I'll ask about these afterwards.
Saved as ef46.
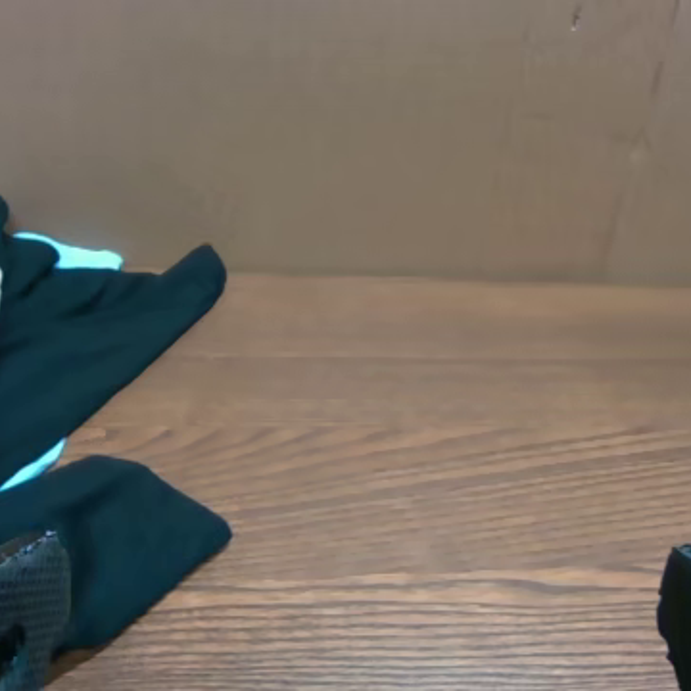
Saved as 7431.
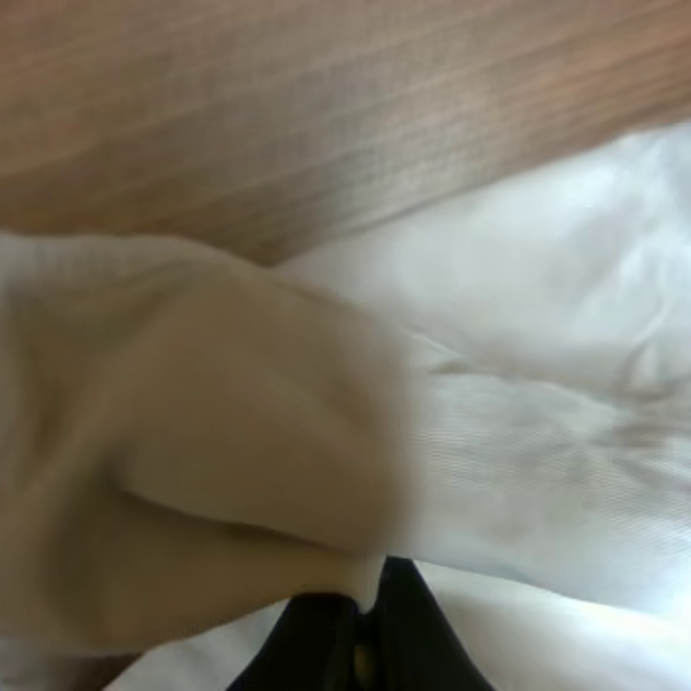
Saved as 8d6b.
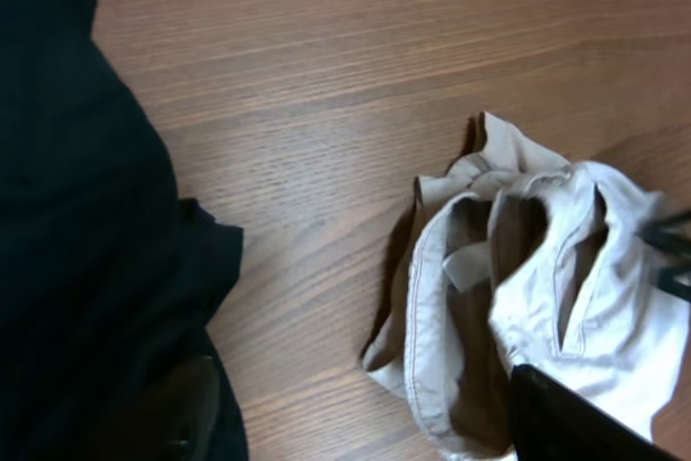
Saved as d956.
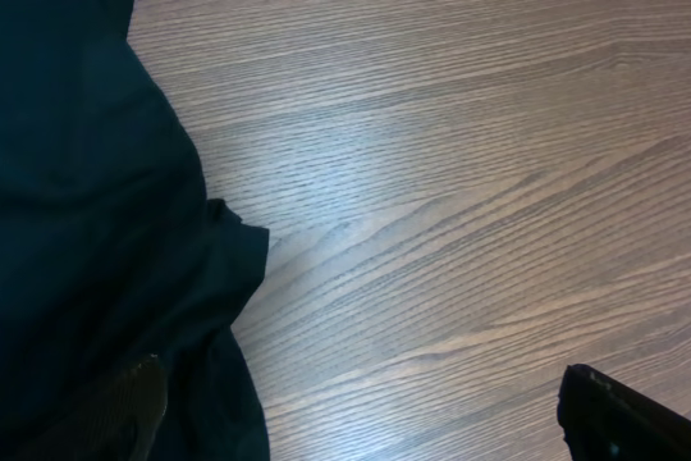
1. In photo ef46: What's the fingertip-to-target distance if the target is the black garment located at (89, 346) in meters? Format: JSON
{"estimate_m": 0.402}
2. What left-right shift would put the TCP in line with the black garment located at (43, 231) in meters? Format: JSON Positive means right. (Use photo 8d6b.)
{"right_m": -0.204}
